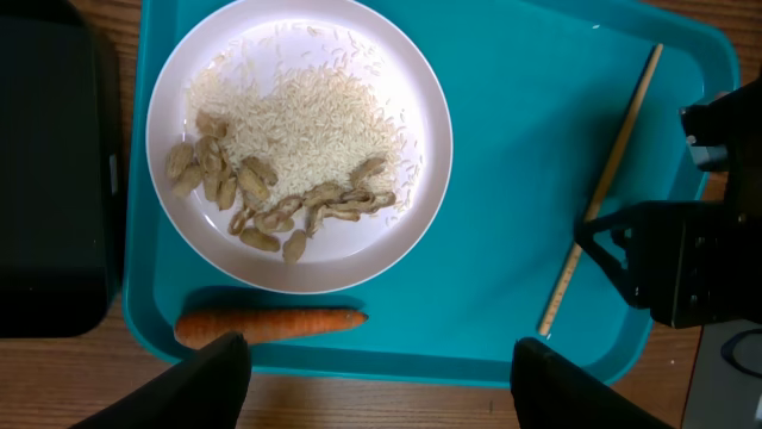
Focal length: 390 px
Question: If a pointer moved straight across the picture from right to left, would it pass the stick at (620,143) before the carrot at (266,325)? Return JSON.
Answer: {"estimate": "yes"}

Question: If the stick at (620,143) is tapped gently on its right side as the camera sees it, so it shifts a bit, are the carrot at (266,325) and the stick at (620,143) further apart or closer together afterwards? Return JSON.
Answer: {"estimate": "closer together"}

